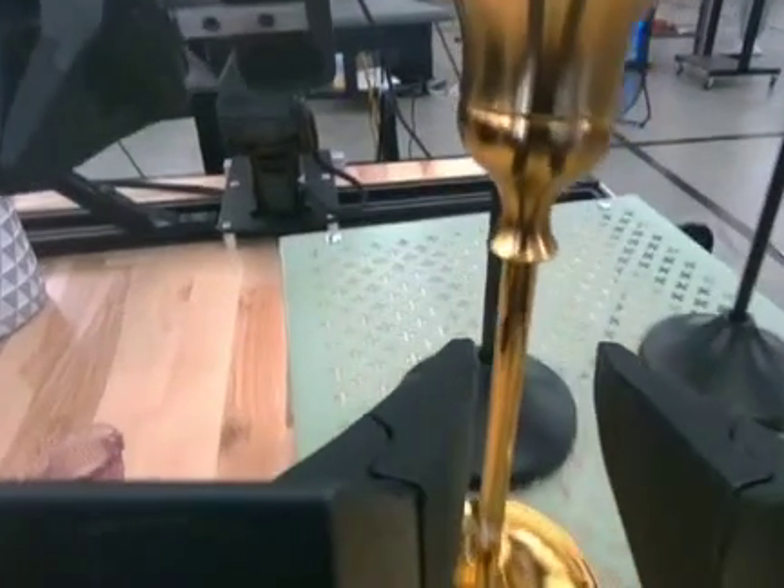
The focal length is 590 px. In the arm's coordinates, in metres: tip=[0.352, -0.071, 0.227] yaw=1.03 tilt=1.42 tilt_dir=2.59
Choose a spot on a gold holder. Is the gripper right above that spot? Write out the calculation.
Gold holder: pixel (548, 8)
Spot straight below the gripper: (536, 363)
Offset right in the picture ≈ -0.003 m
Offset up in the picture ≈ -0.002 m
Picture right, in the arm's axes = (cos(yaw), sin(yaw)) = (cos(1.03), sin(1.03)) = (0.515, 0.857)
Picture up, in the arm's axes = (-sin(yaw), cos(yaw)) = (-0.857, 0.515)
Move = offset right × picture right + offset up × picture up = -0.003 × (0.515, 0.857) + (-0.002) × (-0.857, 0.515) = (0.000, -0.004) m
Goal = tip + move = (0.352, -0.071) + (0.000, -0.004) = (0.352, -0.075) m
Length of the move = √(0.000² + (-0.004)²) = 0.004 m
Lined up (within 0.02 m)? 0.004 < 0.02, so yes
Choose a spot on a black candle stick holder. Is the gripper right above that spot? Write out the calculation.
Black candle stick holder: pixel (545, 434)
Spot straight below the gripper: (536, 363)
Offset right in the picture ≈ 0.015 m
Offset up in the picture ≈ 0.063 m, after correcting for the viewing angle (in raw pixels, the point is below the landing spot)
Picture right, in the arm's axes = (cos(yaw), sin(yaw)) = (cos(1.03), sin(1.03)) = (0.515, 0.857)
Picture up, in the arm's axes = (-sin(yaw), cos(yaw)) = (-0.857, 0.515)
Move = offset right × picture right + offset up × picture up = 0.015 × (0.515, 0.857) + 0.063 × (-0.857, 0.515) = (-0.046, 0.045) m
Goal = tip + move = (0.352, -0.071) + (-0.046, 0.045) = (0.306, -0.026) m
Length of the move = √((-0.046)² + 0.045²) = 0.064 m
Lined up (within 0.02 m)? 0.064 ≥ 0.02, so no
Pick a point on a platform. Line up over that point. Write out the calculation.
Platform: pixel (383, 287)
Spot straight below the gripper: (536, 363)
Offset right in the picture ≈ -0.056 m
Offset up in the picture ≈ 0.163 m
Picture right, in the arm's axes = (cos(yaw), sin(yaw)) = (cos(1.03), sin(1.03)) = (0.515, 0.857)
Picture up, in the arm's axes = (-sin(yaw), cos(yaw)) = (-0.857, 0.515)
Move = offset right × picture right + offset up × picture up = -0.056 × (0.515, 0.857) + 0.163 × (-0.857, 0.515) = (-0.169, 0.036) m
Goal = tip + move = (0.352, -0.071) + (-0.169, 0.036) = (0.183, -0.035) m
Length of the move = √((-0.169)² + 0.036²) = 0.173 m
Lined up before the move (within 0.02 m)? 0.173 ≥ 0.02, so no
